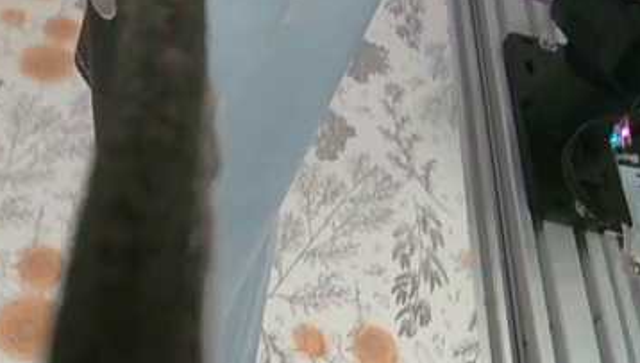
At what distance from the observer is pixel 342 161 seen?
22.43 inches

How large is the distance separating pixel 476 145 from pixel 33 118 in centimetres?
33.2

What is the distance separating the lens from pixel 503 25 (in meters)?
0.731

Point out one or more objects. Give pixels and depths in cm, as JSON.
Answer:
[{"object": "metal rail", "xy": [565, 242], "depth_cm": 58.3}]

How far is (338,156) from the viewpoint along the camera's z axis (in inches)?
22.53

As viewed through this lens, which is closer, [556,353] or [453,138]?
[556,353]

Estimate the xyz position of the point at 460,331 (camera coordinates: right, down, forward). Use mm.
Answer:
(82, 91, 507)

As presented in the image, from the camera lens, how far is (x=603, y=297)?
0.557 meters

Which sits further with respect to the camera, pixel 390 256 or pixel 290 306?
pixel 390 256

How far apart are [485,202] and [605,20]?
0.145 metres

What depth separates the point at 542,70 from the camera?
68.3 cm

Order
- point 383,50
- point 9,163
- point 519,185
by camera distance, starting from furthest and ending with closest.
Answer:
point 383,50 → point 519,185 → point 9,163

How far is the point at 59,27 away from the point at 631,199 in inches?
17.62

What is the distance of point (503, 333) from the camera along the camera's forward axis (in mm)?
519

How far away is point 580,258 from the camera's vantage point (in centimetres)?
57.9

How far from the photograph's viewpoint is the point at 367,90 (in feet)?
2.059

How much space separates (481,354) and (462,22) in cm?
33.3

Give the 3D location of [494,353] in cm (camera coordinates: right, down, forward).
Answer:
(10.2, 10.3, 50.6)
